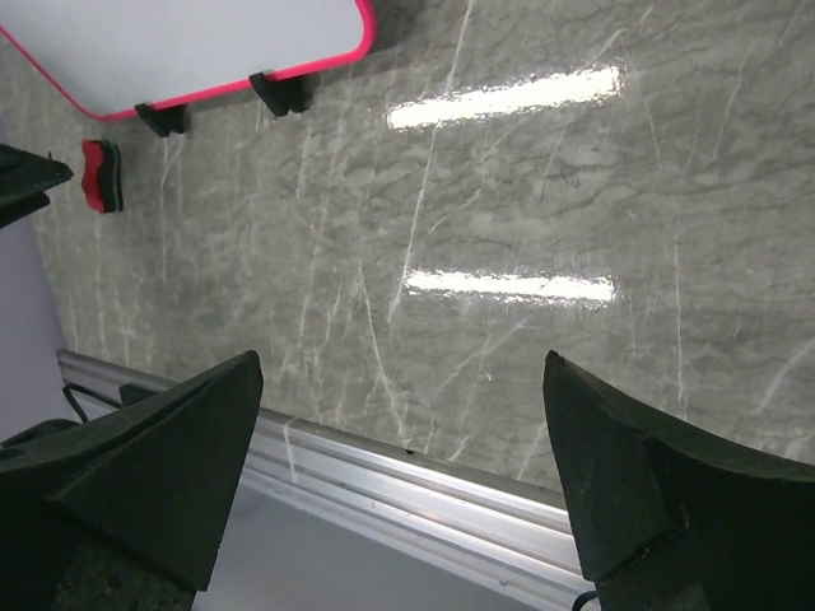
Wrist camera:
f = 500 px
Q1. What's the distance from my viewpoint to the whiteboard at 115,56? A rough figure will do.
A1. The whiteboard at 115,56 sits about 374mm away.

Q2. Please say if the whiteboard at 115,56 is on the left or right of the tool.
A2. Left, that's it.

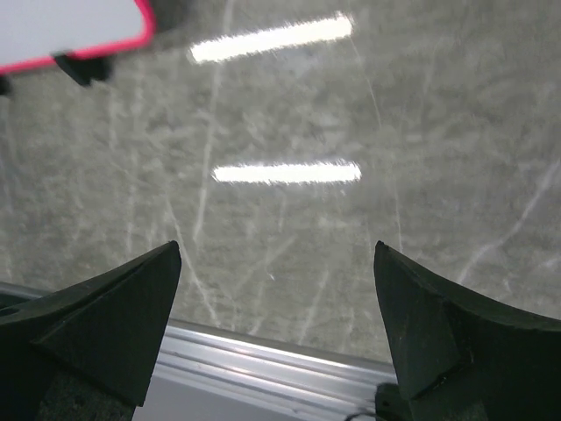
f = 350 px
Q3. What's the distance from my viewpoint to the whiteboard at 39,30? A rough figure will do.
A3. The whiteboard at 39,30 sits about 254mm away.

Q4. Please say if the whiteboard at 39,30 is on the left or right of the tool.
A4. Left, that's it.

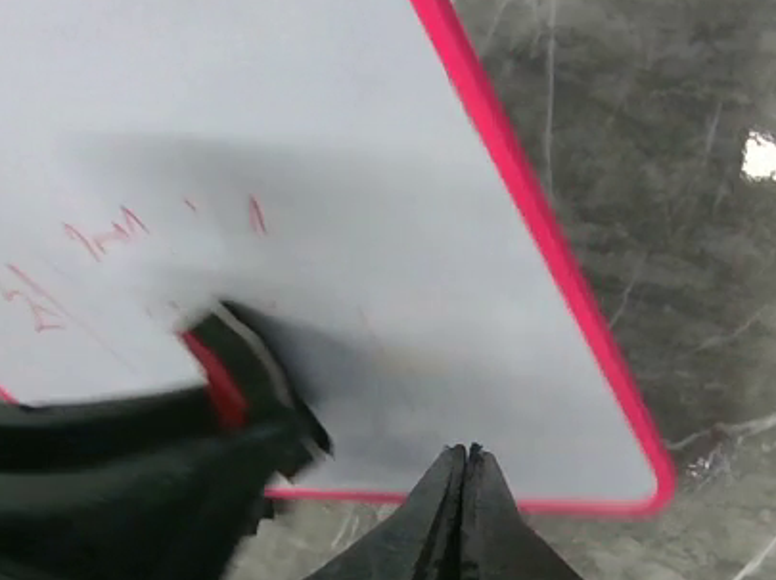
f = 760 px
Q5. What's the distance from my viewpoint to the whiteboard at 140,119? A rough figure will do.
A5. The whiteboard at 140,119 sits about 202mm away.

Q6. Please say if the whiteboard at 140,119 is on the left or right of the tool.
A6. Left, that's it.

